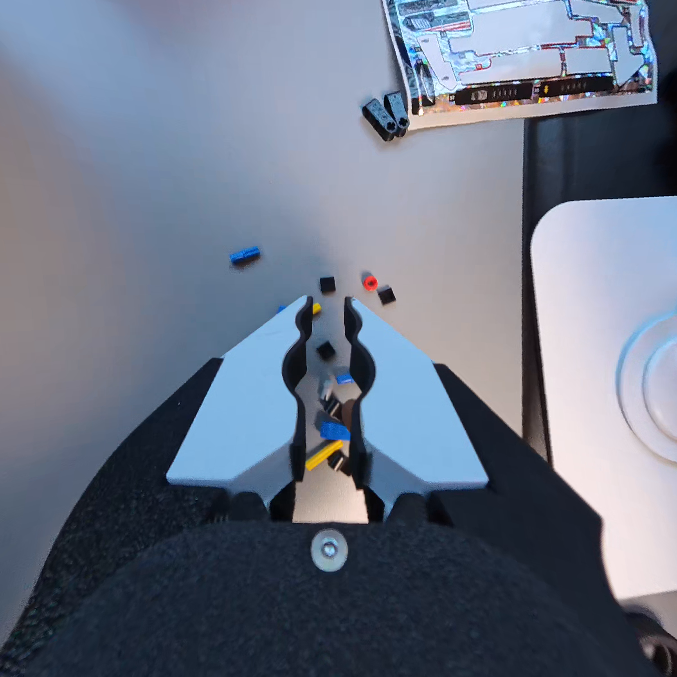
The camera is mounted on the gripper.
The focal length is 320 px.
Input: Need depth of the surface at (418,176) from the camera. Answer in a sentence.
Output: The distance between the camera and the surface at (418,176) comes out to 7 inches.
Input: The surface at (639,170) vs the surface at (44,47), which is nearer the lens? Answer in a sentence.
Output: For the surface at (639,170) versus the surface at (44,47), closer to the camera is the surface at (44,47).
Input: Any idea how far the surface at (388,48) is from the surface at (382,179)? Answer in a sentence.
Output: A string stretched from the surface at (388,48) to the surface at (382,179) would measure 3 inches.
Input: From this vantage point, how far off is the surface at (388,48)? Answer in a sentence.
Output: The depth of the surface at (388,48) is 7 inches.
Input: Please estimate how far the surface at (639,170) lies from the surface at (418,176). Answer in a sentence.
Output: In the real scene, the surface at (639,170) and the surface at (418,176) are separated by 5 inches, point to point.
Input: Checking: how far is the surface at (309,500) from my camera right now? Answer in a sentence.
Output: In camera coordinates, the surface at (309,500) has a depth of 7 inches.
